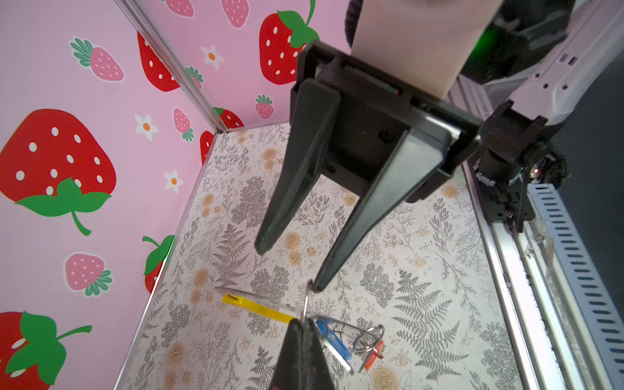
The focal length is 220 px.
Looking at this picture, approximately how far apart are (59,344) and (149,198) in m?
0.32

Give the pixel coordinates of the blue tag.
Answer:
(332, 337)

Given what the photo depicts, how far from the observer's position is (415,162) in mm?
97

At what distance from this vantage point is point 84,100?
45.4 cm

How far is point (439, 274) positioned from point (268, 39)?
25.37 inches

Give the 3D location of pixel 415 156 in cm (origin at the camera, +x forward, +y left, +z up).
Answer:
(9.7, -5.0, 2.0)

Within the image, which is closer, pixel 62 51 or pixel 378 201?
pixel 378 201

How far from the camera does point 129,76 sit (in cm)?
54.2

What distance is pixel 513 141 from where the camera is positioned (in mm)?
332

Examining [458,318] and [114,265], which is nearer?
[458,318]

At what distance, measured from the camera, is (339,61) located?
0.377ft

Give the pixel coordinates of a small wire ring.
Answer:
(305, 302)

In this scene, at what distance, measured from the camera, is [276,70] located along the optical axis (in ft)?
2.08

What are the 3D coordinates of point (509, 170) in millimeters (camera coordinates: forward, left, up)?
(391, -371, 58)

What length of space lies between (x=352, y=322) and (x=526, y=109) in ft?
1.34

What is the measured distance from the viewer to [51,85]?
40.7 cm

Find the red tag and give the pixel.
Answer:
(373, 357)

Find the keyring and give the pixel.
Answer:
[260, 308]

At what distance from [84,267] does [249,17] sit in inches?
25.12

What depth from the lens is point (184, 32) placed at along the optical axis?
58.1 centimetres

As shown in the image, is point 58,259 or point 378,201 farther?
point 58,259
